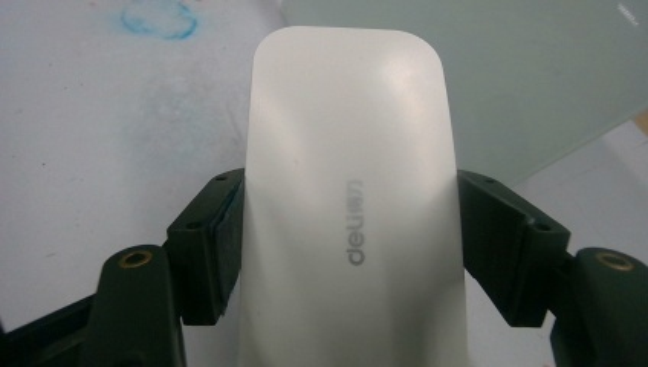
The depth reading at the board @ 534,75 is 14.2 centimeters.
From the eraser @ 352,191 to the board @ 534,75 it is 10.9 centimeters.
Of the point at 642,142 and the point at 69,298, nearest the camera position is the point at 69,298.
